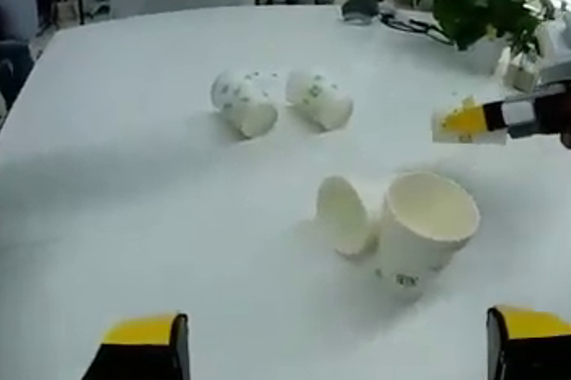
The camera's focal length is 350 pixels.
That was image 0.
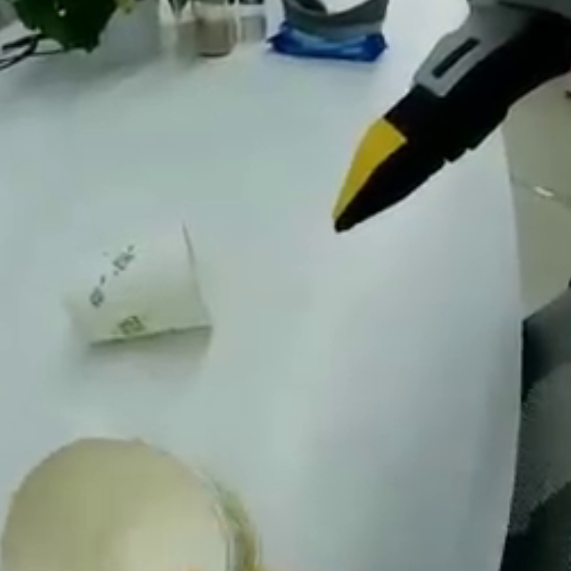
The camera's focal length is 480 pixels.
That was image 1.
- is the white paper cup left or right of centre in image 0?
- Right.
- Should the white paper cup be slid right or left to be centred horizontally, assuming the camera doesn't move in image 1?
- Right.
